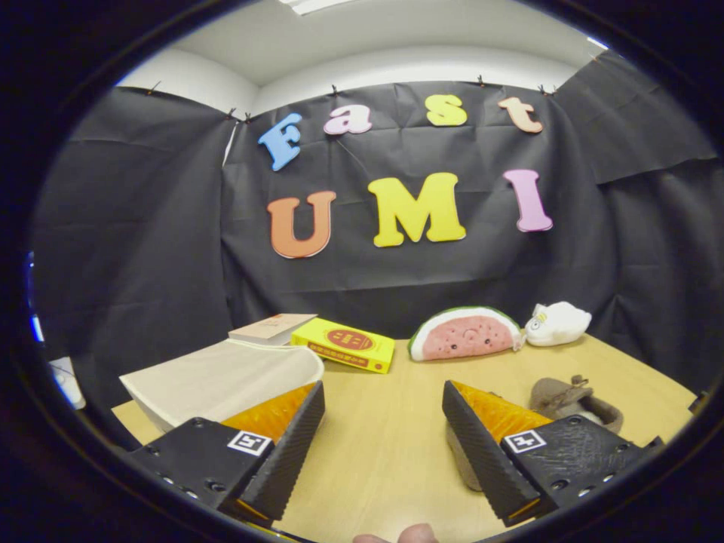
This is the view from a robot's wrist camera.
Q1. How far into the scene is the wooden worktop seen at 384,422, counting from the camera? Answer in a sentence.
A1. I'd estimate 31.5 centimetres.

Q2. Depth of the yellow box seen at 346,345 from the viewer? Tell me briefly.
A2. Looks like 58.0 centimetres.

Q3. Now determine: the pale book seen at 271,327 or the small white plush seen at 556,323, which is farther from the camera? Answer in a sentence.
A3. The more distant is the pale book.

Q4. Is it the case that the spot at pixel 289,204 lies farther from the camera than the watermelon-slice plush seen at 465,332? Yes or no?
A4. Yes

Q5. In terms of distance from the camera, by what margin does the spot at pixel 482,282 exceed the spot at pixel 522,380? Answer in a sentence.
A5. The spot at pixel 482,282 is 46.4 centimetres farther back.

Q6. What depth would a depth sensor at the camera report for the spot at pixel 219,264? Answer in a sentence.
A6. That's 105.7 centimetres.

